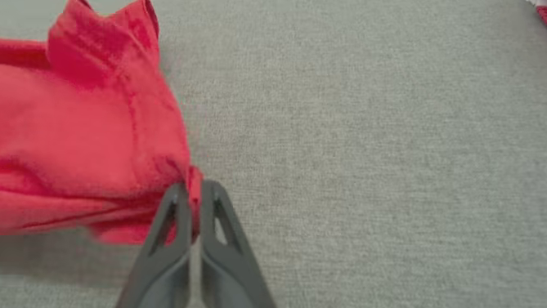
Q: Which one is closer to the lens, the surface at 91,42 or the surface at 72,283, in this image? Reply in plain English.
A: That would be the surface at 72,283.
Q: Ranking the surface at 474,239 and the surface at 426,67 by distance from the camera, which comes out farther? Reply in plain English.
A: The surface at 426,67 is the more distant one.
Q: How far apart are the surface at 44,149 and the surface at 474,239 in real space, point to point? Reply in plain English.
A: I get 16.6 cm.
